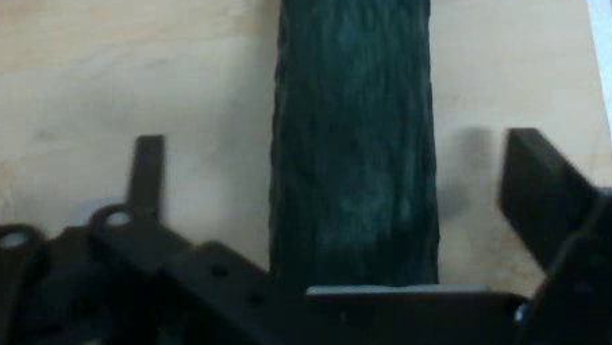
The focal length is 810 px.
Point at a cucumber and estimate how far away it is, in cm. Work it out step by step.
Location: (353, 149)
Opposite edges: (280, 14), (428, 14)
Span in the image = 428 - 280 = 148 px
Physical span ≈ 3.2 cm
Depth = focal length · physical span / span in the image = 810 · 3.2 / 148 = 17.5 cm
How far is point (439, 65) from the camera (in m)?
0.206
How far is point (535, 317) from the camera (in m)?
0.103
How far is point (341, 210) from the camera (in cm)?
16.8
